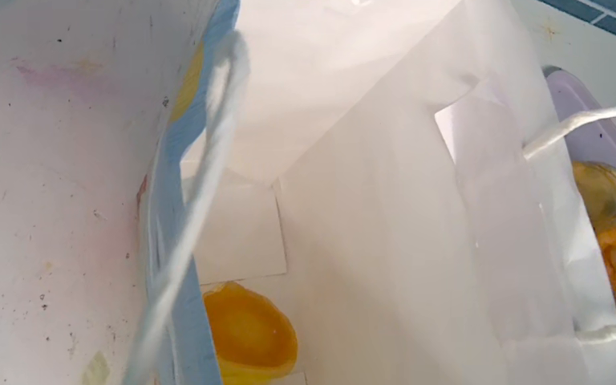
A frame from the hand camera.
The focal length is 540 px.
Find the depth of the surface at (17, 384). [centimeters] Reply in plain English. -> The camera is separated from the surface at (17, 384) by 34.6 centimetres.
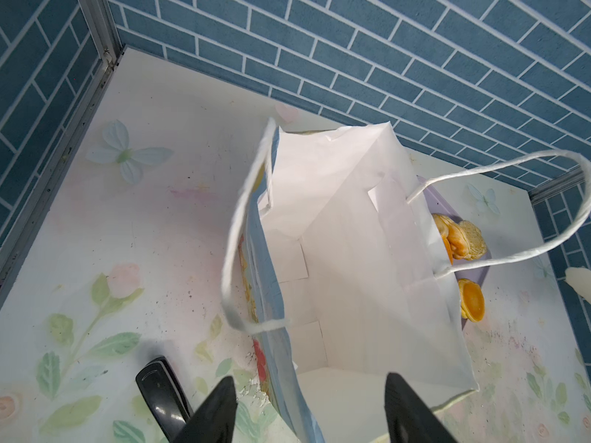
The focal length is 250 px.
Find the depth of the surface at (512, 339). [centimeters] Reply in plain English. -> The camera is separated from the surface at (512, 339) by 51.4 centimetres.
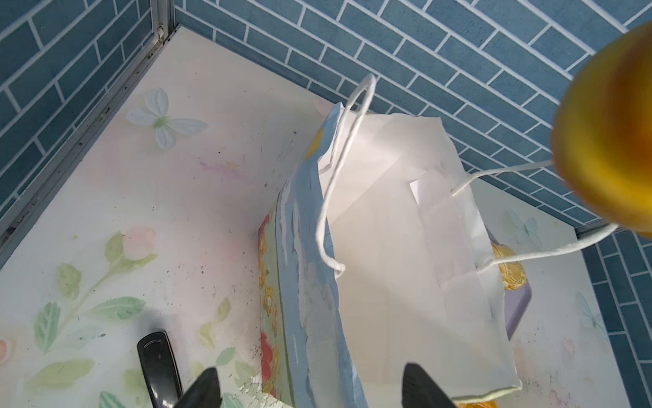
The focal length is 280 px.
Find the depth of the surface at (270, 30). [centimeters] Reply in plain English. -> The camera is separated from the surface at (270, 30) by 57.1 centimetres.
